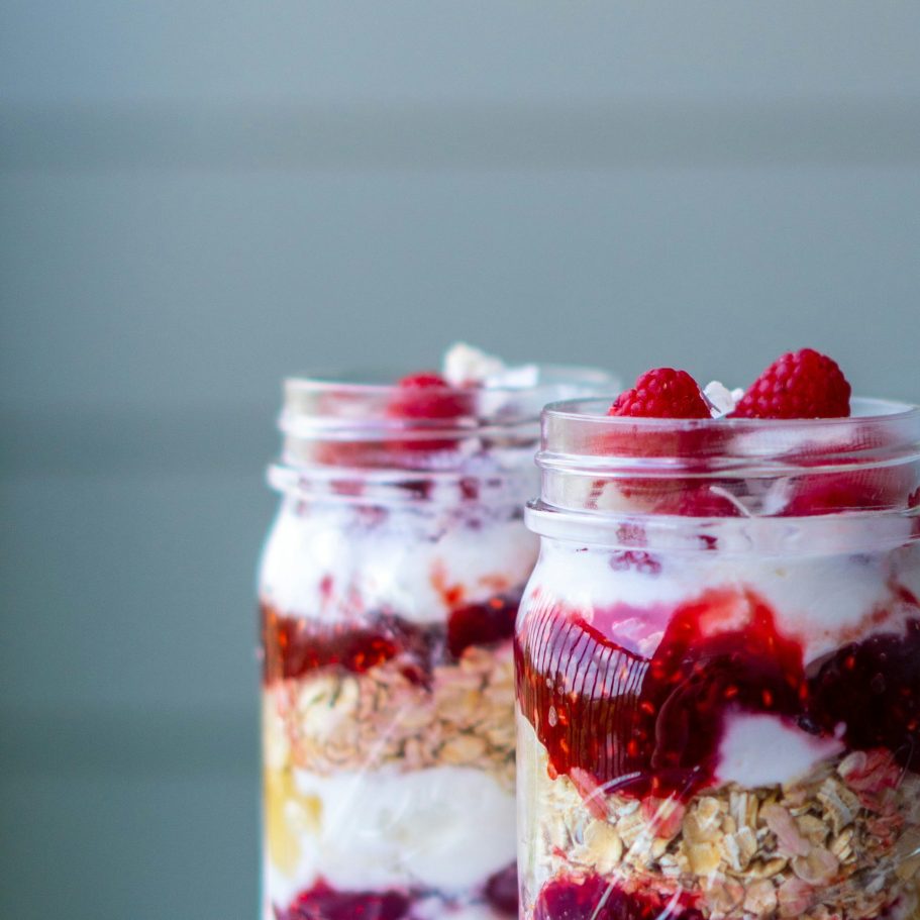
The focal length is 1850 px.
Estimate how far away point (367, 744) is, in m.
0.367
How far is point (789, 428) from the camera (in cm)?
30.0
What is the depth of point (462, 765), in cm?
36.4
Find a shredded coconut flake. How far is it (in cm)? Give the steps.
Pixel: (470, 365)
Edges: (443, 364), (504, 367)
Apparent span = sqrt((504 - 443)**2 + (367 - 364)**2) = 61 px
True span ~ 1.4 cm
Distance = focal length * true span / apparent span = 1850 * 1.4 / 61 = 42.5 cm
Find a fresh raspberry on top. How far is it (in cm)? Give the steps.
Pixel: (797, 389)
Edges: (739, 400), (846, 381)
Apparent span = sqrt((846 - 739)**2 + (400 - 381)**2) = 109 px
True span ~ 1.9 cm
Distance = focal length * true span / apparent span = 1850 * 1.9 / 109 = 32.2 cm
